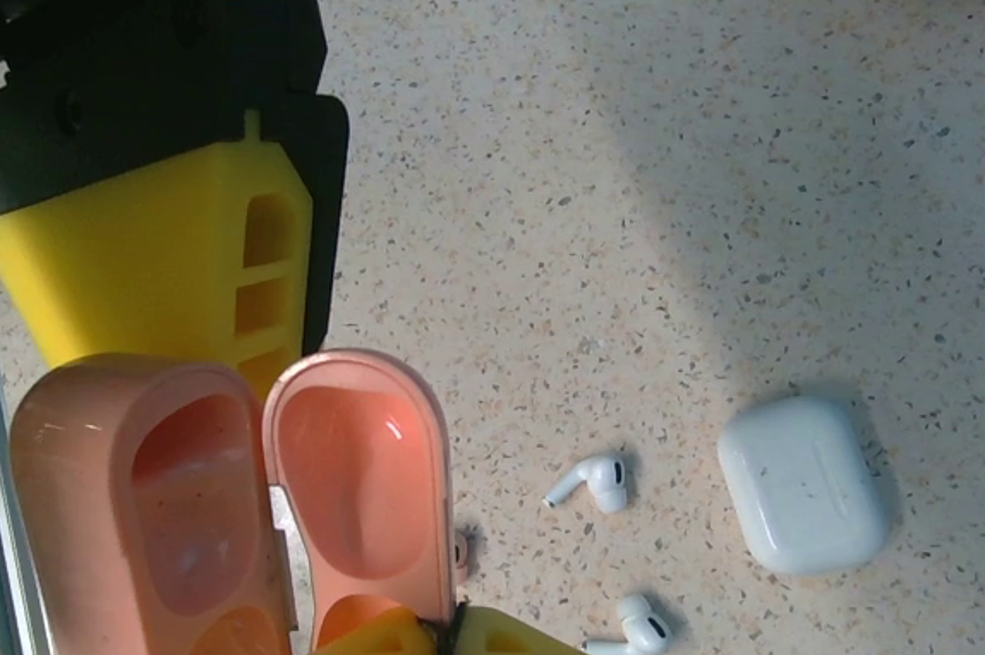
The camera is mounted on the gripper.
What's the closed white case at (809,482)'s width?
4.4 centimeters
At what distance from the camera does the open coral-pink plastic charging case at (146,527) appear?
8.1 centimeters
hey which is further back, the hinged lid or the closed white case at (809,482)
the closed white case
